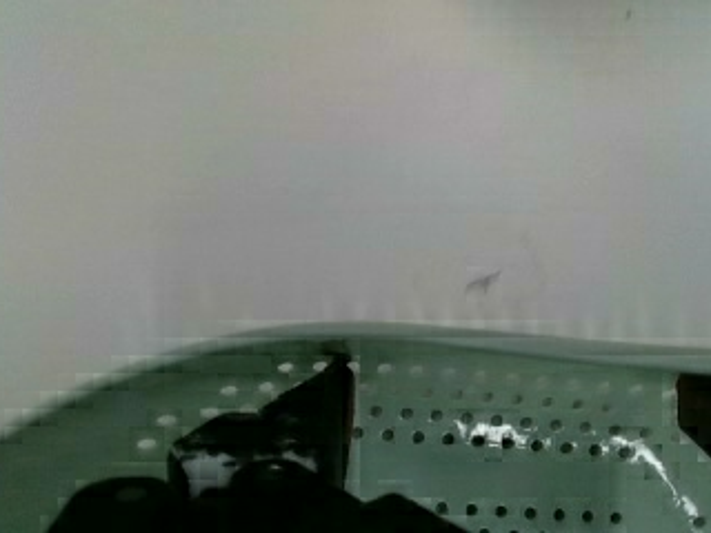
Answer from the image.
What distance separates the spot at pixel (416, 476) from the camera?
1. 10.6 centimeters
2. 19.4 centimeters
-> 2
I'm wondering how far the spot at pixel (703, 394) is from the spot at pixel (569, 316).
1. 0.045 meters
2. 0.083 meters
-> 1
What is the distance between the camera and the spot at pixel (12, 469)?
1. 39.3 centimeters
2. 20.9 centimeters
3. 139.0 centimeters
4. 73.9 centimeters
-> 2
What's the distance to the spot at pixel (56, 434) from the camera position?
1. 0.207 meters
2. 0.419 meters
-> 1
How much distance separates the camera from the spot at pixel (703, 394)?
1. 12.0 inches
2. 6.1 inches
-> 2
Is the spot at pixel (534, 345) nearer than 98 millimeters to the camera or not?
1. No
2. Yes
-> 1
